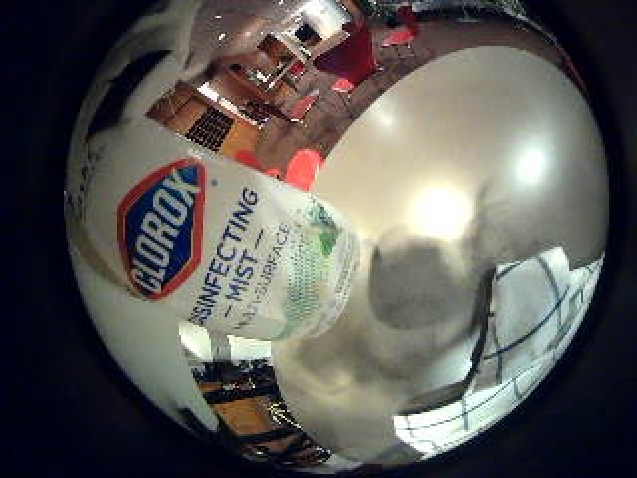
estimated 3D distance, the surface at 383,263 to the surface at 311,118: 2609 millimetres
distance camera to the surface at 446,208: 125 millimetres
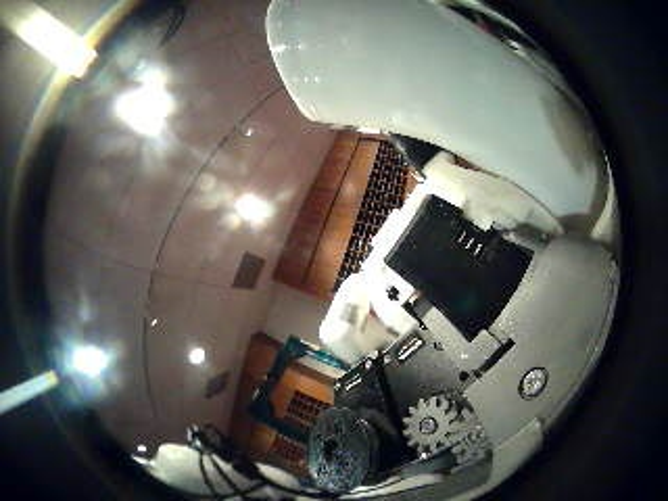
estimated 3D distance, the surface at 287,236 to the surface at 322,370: 2909 millimetres
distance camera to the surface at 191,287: 1524 millimetres
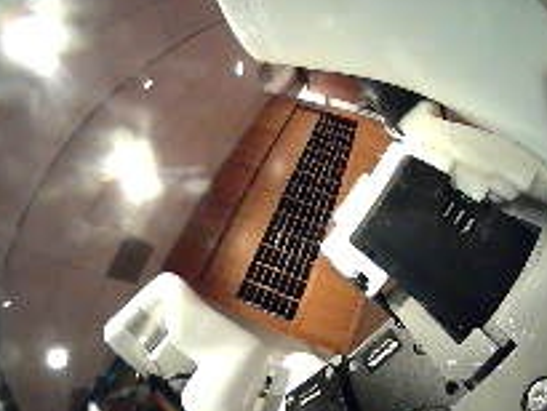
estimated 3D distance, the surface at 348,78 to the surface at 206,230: 4320 millimetres
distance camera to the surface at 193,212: 3321 millimetres
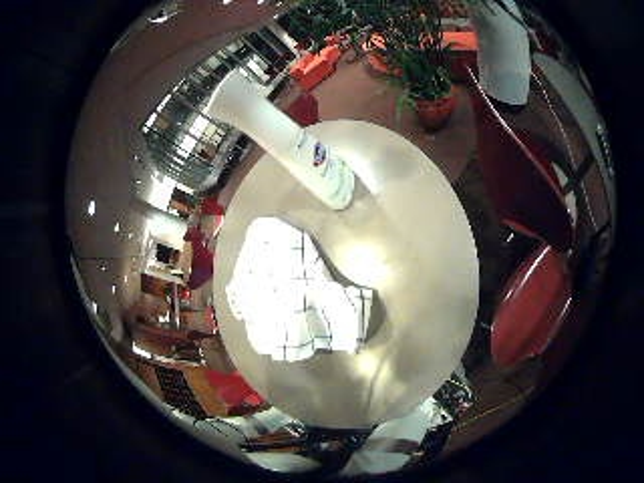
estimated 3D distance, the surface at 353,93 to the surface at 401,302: 2541 millimetres
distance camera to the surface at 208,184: 3655 millimetres
